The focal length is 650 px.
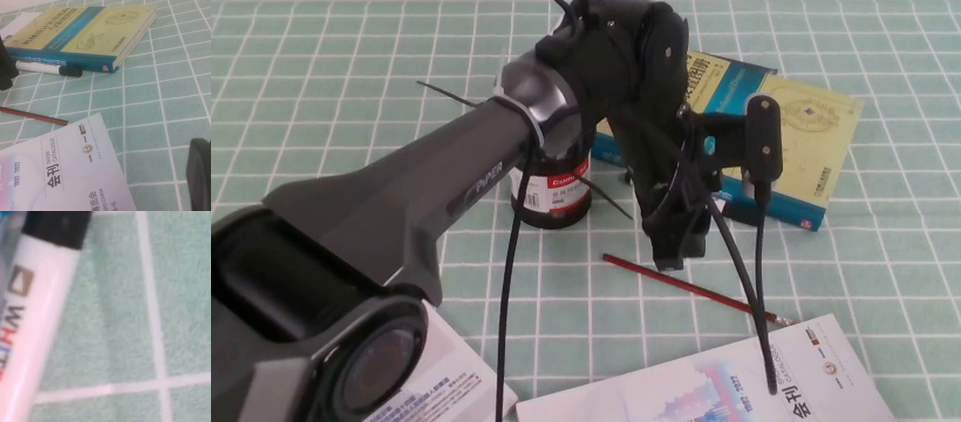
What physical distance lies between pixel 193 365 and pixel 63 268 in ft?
0.142

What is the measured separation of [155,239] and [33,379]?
0.048m

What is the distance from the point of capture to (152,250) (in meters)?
0.173

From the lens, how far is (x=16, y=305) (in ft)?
0.543

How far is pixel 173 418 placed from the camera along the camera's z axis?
0.177 m

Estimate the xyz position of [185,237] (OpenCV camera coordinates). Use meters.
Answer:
(0.021, -0.021, 0.171)

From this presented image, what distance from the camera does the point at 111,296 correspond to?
17.6 centimetres

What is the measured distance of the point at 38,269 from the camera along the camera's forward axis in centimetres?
16.4

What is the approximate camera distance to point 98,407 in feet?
0.592

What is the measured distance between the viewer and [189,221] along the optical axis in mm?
170

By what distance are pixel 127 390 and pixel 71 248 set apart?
0.042 meters

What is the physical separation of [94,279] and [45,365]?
2.7cm

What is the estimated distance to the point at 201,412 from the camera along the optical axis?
0.575ft

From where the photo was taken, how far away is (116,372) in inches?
7.02

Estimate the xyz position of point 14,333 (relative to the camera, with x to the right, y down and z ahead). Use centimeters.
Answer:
(-2.2, 0.4, 16.6)

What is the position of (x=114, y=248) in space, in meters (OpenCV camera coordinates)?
(0.002, -0.018, 0.175)
